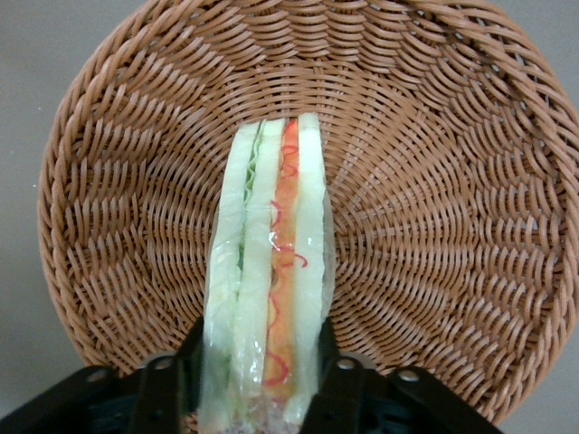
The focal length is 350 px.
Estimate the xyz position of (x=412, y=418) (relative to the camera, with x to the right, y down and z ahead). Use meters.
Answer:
(0.034, 0.056, 0.098)

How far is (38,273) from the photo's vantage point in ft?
0.847

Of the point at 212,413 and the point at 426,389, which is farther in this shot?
the point at 212,413

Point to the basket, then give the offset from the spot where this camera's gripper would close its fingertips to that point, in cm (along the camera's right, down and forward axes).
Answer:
[435, 182], offset (9.8, -7.6, 4.7)

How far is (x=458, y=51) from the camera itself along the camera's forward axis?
0.166m

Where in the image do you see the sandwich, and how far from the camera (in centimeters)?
(268, 270), 14.3 centimeters

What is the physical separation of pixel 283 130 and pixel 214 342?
0.106m

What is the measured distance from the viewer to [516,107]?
0.166 metres

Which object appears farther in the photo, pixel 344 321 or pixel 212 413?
pixel 344 321

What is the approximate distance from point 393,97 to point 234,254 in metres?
0.132

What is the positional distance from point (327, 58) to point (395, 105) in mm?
49

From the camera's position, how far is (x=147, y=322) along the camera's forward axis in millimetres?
235

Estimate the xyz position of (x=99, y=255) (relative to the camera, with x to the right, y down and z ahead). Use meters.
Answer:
(-0.120, 0.021, 0.216)

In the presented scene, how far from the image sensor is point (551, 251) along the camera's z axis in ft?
0.595

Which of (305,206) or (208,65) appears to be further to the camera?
(208,65)

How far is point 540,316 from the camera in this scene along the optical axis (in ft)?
0.614

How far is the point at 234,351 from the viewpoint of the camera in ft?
0.432

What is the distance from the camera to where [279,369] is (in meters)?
0.129

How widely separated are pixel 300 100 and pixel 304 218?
0.294 feet
